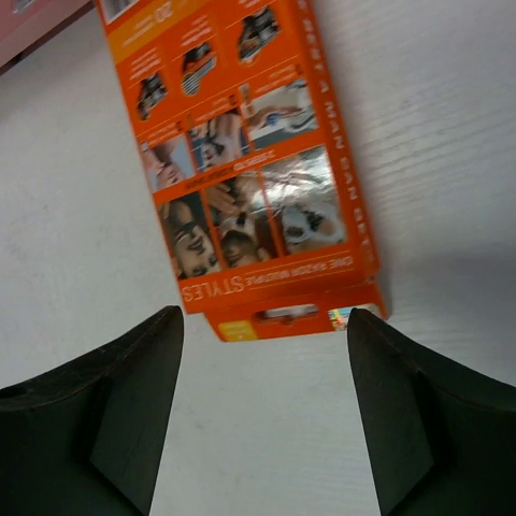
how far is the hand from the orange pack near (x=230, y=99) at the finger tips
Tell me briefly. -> It's 9.2 centimetres.
